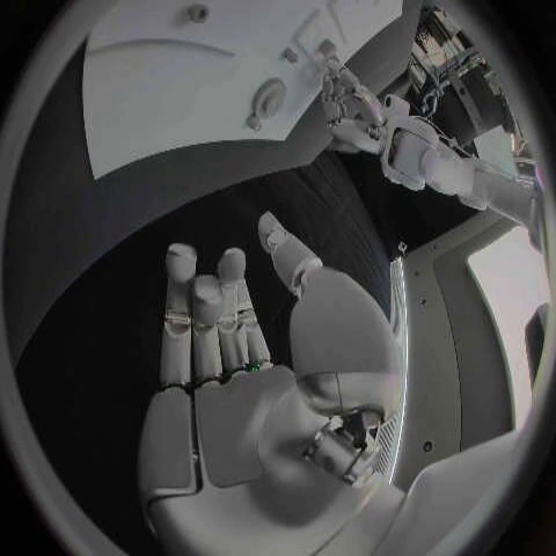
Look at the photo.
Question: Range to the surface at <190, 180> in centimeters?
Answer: around 24.0 cm

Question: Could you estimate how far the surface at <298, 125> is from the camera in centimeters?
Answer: around 33.5 cm

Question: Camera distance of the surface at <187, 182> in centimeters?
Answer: around 23.7 cm

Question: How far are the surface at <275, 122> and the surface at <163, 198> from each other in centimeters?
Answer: around 24.4 cm

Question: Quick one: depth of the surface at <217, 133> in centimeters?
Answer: around 19.0 cm

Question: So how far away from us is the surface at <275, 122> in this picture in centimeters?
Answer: around 25.9 cm

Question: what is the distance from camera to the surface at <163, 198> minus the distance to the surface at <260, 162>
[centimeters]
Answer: around -16.8 cm

